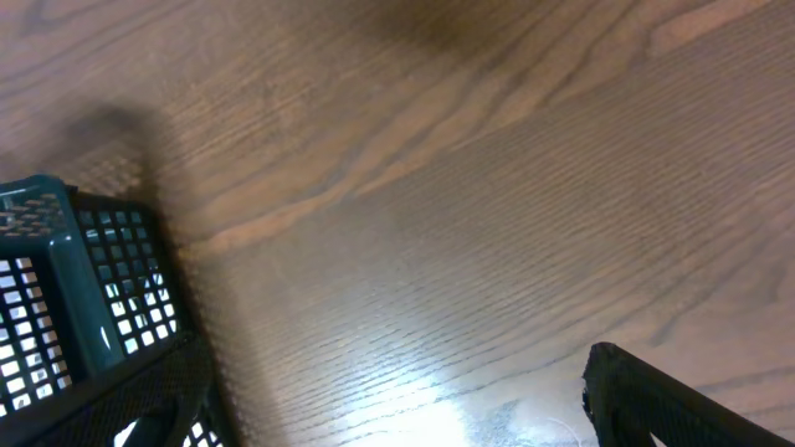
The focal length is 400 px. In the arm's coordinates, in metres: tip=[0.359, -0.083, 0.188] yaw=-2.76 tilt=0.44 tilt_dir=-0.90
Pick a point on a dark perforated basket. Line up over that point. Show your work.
Dark perforated basket: pixel (70, 328)
Where the gripper would land: (431, 267)
Error right in the image ~ -0.286 m
Error up in the image ~ -0.055 m
Image right, in the arm's axes = (cos(yaw), sin(yaw)) = (cos(-2.76), sin(-2.76)) = (-0.928, -0.372)
Image up, in the arm's axes = (-sin(yaw), cos(yaw)) = (0.372, -0.928)
Move = error right * image right + error up * image up = -0.286 * (-0.928, -0.372) + (-0.055) * (0.372, -0.928) = (0.245, 0.157) m
Goal = tip + move = (0.359, -0.083) + (0.245, 0.157) = (0.604, 0.074) m
Length of the move = sqrt(0.245**2 + 0.157**2) = 0.291 m
Lined up before moving (within 0.02 m)? 0.291 >= 0.02, so no
